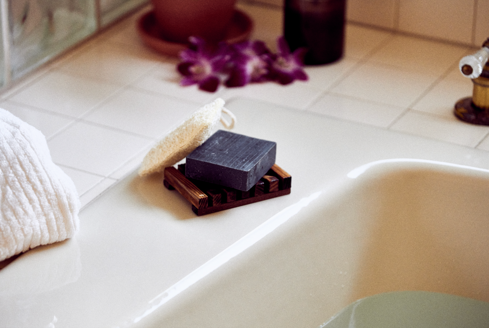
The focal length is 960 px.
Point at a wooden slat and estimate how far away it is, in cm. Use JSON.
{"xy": [239, 203], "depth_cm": 97.0}
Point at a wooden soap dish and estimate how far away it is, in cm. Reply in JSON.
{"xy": [223, 194], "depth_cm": 95.8}
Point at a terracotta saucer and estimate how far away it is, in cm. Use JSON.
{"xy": [174, 48], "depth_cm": 136.5}
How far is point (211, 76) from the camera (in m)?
1.298
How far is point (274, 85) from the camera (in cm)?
128.9
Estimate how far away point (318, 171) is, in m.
1.031
